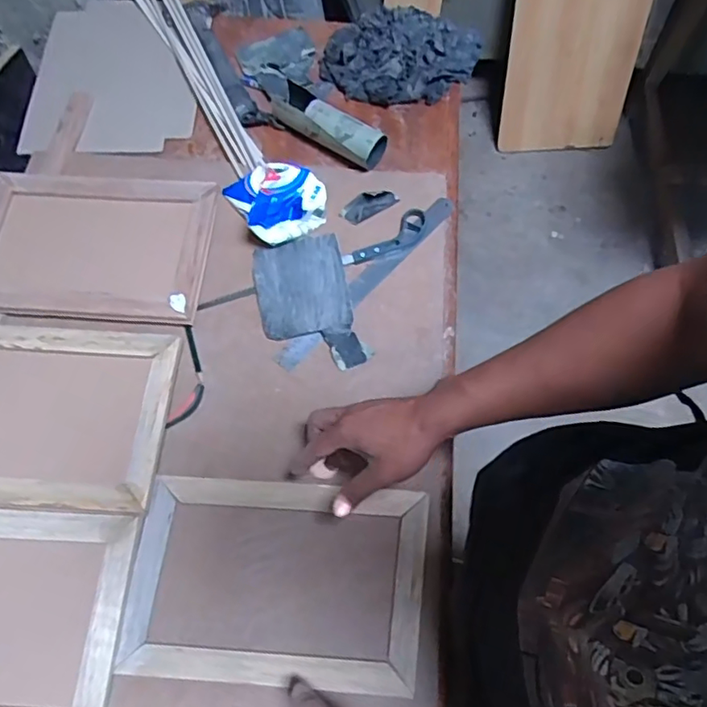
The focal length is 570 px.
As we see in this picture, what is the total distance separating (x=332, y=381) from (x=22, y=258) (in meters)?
0.422

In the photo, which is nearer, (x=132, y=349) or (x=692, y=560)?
(x=692, y=560)

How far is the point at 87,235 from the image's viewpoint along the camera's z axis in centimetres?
73.4

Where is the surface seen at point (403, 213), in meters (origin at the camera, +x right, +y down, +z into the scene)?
(0.068, -0.188, 0.773)

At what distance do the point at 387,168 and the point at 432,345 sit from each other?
282 millimetres

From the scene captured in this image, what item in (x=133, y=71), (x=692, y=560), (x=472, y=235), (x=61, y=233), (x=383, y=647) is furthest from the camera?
(x=472, y=235)

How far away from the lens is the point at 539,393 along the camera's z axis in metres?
0.473

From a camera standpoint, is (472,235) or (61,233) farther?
(472,235)

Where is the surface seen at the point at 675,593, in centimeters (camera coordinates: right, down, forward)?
(16.2, 12.0, 28.3)

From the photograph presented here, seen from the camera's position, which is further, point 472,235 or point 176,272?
point 472,235

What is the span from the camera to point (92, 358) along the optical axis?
674mm

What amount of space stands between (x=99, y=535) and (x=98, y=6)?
846 millimetres

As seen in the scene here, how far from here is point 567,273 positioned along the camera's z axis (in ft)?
5.287

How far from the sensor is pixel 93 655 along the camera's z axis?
55.7cm

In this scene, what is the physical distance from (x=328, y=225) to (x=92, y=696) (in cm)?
58.4

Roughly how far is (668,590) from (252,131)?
775 millimetres

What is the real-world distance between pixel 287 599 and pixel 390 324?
0.334 meters

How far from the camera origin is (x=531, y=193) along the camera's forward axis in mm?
1713

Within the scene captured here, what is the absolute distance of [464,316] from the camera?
154.9 cm

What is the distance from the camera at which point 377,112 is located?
85.3 centimetres

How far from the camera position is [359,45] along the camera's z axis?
0.848 metres

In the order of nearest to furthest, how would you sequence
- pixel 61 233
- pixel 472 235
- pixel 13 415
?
pixel 13 415, pixel 61 233, pixel 472 235

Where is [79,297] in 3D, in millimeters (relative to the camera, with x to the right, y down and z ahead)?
(-333, -68, 705)
